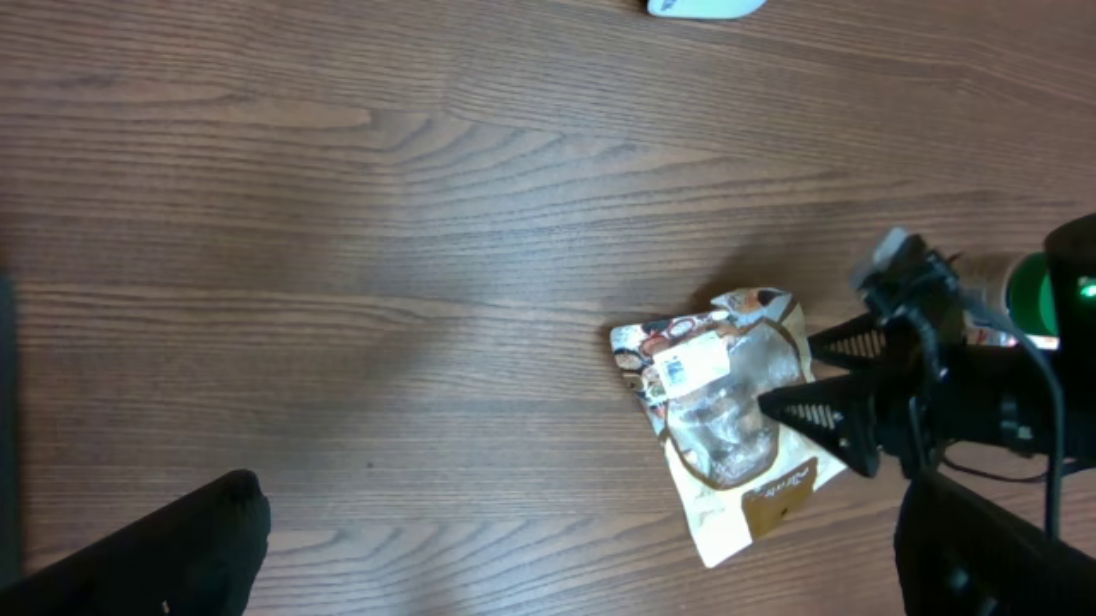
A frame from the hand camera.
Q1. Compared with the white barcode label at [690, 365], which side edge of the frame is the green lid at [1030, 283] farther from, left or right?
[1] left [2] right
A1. [1] left

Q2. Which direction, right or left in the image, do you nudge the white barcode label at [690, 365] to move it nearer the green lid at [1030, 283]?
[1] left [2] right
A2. [2] right

